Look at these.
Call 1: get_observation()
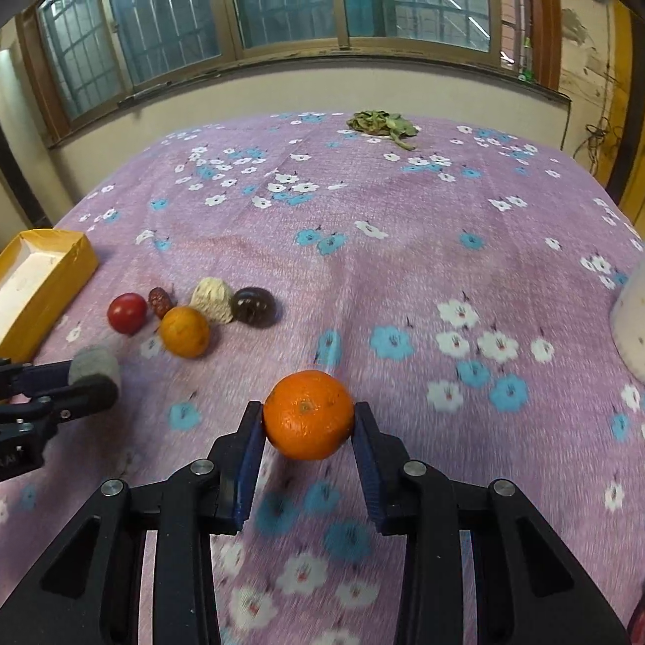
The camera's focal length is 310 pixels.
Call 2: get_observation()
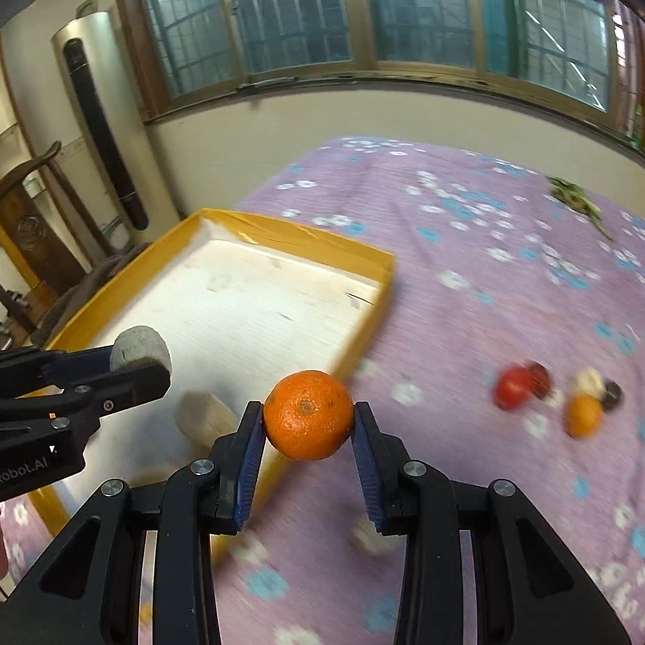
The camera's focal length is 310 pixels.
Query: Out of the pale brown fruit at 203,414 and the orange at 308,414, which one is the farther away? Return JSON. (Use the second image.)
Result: {"estimate": "pale brown fruit"}
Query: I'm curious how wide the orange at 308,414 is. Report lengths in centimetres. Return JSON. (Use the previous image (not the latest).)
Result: {"estimate_cm": 3.3}
